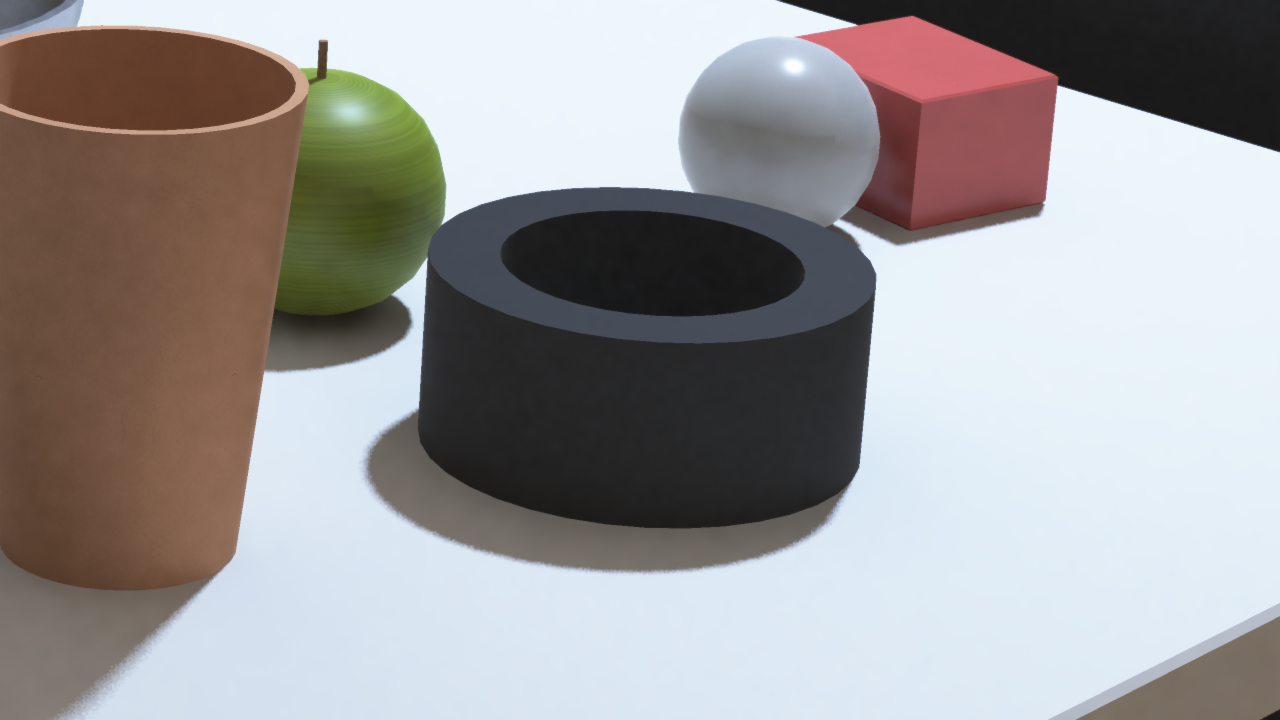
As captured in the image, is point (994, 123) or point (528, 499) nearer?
point (528, 499)

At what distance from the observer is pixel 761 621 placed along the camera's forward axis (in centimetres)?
114.8

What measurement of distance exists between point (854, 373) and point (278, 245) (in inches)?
6.45

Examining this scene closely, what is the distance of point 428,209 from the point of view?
1.296m

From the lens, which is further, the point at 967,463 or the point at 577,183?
the point at 577,183

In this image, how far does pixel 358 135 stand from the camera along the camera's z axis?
128.3 cm

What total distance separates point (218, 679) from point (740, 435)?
0.159 meters

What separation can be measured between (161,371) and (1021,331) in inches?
12.14

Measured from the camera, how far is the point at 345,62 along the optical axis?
1520 mm

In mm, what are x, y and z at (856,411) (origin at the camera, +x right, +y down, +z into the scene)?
(54, 13, 1224)

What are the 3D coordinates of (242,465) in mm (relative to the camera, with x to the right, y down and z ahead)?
(-92, 24, 1148)

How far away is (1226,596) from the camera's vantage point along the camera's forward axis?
3.874 ft

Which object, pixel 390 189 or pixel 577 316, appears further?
pixel 390 189

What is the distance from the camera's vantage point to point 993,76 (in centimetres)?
142.1

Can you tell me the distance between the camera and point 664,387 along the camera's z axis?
1.182 metres

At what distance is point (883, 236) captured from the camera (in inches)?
55.30

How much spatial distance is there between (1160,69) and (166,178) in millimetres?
571
